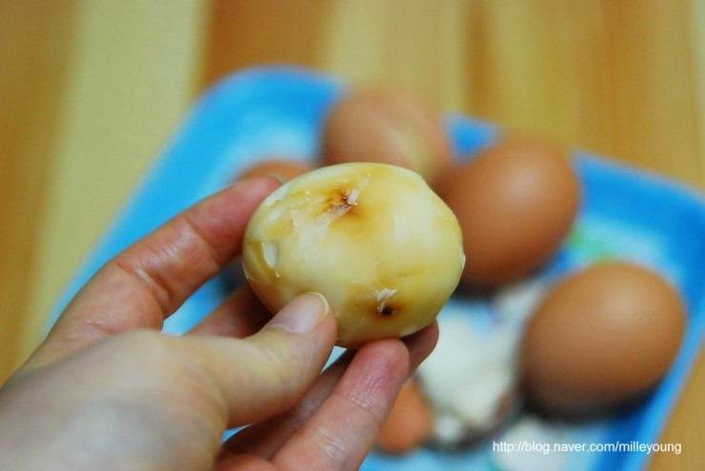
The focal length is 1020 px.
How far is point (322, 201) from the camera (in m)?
0.240
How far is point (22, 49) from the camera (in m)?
0.427
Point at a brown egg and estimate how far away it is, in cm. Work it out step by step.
Position in the image: (601, 340)
Edges: (527, 395), (672, 286)
Size in the image = √((672 - 527)² + (395 - 286)²) = 181 px
Real size ≈ 5.5 cm
Depth = focal length × real size / size in the image = 1020 × 5.5 / 181 = 31.0 cm
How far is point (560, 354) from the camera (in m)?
0.310
